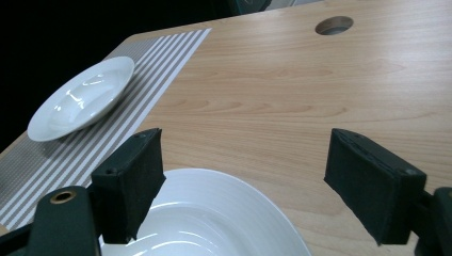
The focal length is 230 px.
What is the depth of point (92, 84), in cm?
46.3
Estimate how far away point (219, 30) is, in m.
0.457
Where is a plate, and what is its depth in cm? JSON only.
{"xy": [74, 108], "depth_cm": 44.1}
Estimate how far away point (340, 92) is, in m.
0.243
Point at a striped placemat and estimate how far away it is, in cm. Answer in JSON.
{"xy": [43, 166], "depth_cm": 36.1}
